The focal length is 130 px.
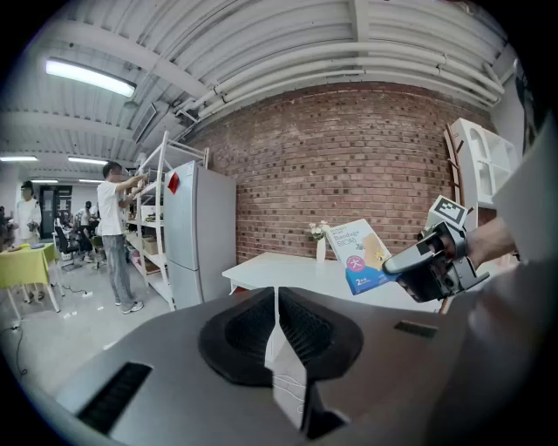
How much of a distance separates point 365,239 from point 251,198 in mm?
1295

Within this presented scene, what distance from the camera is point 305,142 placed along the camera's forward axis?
1.141 meters

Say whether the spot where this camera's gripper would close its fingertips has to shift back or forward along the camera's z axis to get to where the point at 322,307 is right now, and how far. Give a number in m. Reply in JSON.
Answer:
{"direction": "back", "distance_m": 0.037}

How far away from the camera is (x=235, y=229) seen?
4.883 ft

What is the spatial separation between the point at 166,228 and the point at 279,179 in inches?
47.26

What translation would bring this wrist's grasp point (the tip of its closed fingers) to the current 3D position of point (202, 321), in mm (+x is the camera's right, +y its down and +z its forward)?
(-48, -1, -55)

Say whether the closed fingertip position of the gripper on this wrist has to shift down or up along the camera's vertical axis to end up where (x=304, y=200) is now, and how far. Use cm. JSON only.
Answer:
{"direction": "up", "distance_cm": 27.0}

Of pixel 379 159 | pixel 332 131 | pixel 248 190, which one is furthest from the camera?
pixel 248 190

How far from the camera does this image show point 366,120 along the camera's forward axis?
2.981 ft

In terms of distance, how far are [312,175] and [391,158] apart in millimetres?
733

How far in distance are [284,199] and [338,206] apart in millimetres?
499

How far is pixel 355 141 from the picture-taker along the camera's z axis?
97.4 centimetres

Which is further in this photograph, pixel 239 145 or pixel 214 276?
pixel 239 145

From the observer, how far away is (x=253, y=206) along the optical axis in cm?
138.2

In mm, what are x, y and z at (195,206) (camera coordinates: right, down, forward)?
(-633, -142, 910)

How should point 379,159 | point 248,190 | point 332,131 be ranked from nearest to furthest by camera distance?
point 379,159 < point 332,131 < point 248,190

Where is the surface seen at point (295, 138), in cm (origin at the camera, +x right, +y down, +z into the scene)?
(16.8, -85.7, 117.6)

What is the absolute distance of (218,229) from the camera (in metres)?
1.158

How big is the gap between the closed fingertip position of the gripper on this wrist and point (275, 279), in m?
0.708

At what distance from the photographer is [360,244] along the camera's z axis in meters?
0.206

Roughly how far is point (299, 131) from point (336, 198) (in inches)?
30.17

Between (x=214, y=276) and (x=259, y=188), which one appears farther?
(x=259, y=188)

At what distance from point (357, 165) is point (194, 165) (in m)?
1.330

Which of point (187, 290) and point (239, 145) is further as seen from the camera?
point (239, 145)

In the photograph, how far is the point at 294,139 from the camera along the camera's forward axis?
1.180 meters

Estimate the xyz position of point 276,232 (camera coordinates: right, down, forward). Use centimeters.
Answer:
(-1.5, 7.6, 129.0)

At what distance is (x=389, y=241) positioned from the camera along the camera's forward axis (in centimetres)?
91.1
